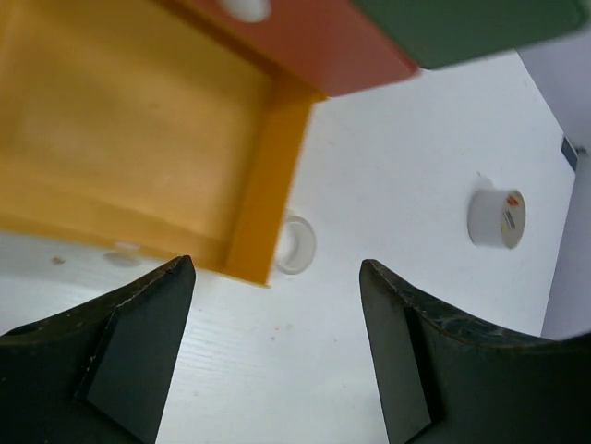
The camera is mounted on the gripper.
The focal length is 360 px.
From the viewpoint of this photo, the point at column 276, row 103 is 29.6 cm away.
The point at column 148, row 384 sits 10.4 cm from the camera.
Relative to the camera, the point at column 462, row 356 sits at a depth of 6.3 cm.
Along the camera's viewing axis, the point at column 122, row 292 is 10.3 cm out.
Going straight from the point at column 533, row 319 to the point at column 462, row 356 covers 79.2 cm.
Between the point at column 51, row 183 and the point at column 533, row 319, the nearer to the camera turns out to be the point at column 51, row 183.
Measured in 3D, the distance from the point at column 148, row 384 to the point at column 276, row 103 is 24.3 cm.
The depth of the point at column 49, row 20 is 21.4 cm.
